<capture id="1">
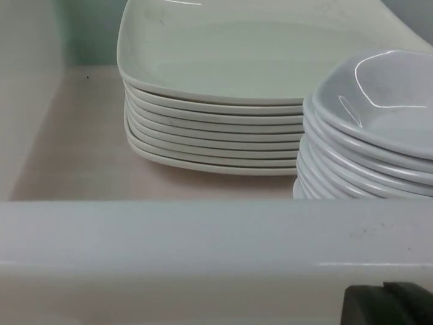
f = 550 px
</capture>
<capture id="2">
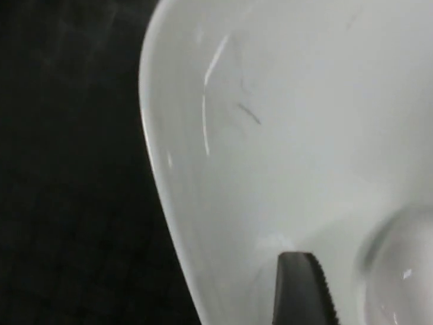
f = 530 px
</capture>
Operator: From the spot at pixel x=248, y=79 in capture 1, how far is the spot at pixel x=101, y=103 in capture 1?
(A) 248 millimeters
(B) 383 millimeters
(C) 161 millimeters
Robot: (C)
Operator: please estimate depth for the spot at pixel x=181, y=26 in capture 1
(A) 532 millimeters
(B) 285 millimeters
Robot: (A)
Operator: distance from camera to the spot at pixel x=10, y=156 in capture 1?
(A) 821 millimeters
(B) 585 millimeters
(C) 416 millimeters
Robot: (C)
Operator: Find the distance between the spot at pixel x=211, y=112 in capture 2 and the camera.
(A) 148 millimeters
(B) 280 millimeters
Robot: (A)
